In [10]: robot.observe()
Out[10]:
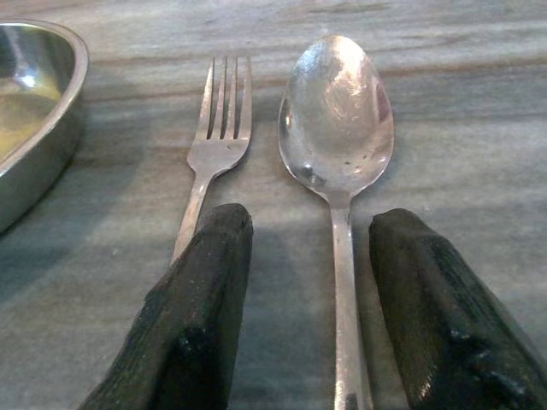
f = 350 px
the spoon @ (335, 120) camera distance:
12.1 cm
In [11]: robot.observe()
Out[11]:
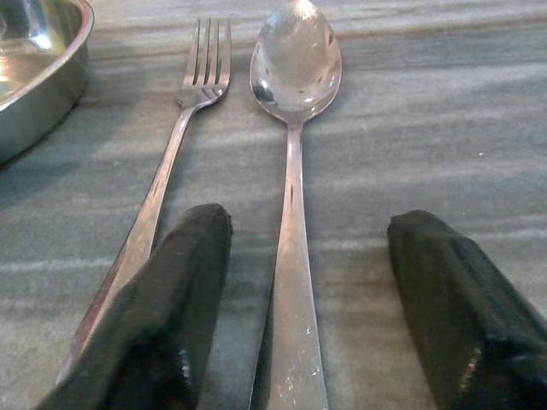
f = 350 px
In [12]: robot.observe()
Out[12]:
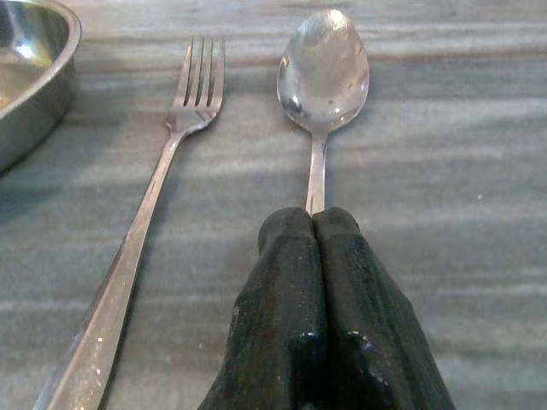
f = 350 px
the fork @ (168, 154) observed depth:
13.4 cm
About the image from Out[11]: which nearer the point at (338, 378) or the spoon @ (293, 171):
the point at (338, 378)
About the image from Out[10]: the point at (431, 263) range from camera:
7.1 cm
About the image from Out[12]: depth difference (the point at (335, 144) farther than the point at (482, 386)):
5.5 cm
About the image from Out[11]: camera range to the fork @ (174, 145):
13.3 cm
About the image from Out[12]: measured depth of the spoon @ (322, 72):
15.5 cm
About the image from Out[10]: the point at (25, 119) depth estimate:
14.9 cm
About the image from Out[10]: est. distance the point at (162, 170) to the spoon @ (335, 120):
6.6 cm
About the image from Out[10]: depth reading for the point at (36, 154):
10.3 cm
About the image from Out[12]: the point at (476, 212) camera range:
11.3 cm
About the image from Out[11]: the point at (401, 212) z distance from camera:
10.8 cm
